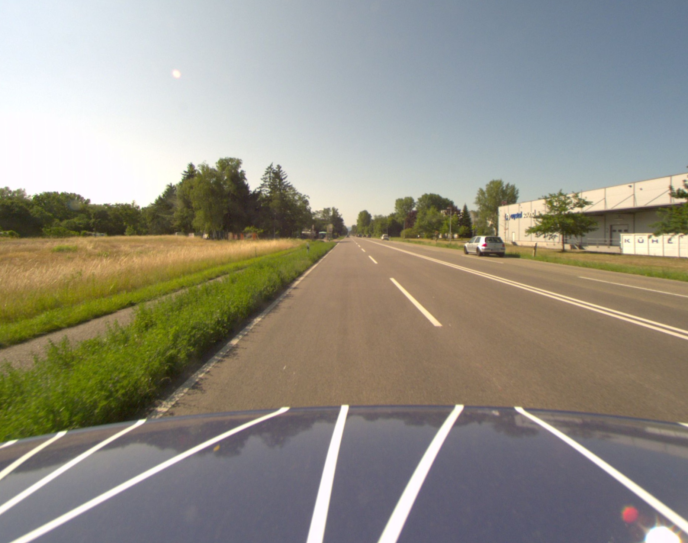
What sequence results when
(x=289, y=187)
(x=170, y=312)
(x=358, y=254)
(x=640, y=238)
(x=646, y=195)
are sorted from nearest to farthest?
(x=170, y=312)
(x=358, y=254)
(x=640, y=238)
(x=646, y=195)
(x=289, y=187)

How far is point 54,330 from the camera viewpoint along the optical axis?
6455 mm

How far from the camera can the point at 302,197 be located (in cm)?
7053

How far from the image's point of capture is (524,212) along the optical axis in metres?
71.5

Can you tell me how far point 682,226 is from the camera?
18.7 m

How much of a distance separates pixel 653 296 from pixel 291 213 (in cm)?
6628

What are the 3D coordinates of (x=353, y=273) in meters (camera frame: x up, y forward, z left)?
(-0.04, 14.08, -0.35)

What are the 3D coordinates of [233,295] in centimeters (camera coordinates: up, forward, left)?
(-53, 793, 256)

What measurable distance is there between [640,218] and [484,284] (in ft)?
158

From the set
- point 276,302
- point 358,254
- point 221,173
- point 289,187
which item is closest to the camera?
point 276,302

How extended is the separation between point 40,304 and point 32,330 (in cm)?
140

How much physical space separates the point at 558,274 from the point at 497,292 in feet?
21.2

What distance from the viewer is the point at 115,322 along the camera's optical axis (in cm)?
746

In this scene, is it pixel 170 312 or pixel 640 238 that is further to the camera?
pixel 640 238

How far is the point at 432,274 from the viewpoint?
522 inches

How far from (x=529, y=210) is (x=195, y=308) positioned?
76756 millimetres

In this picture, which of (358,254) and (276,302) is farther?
(358,254)

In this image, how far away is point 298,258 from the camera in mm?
17816

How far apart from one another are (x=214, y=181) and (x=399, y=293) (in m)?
62.4

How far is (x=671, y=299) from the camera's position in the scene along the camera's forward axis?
8.35 meters

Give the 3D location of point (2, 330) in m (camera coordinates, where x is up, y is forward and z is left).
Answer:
(-1.05, 6.32, 6.23)

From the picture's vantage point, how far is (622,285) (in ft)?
35.2
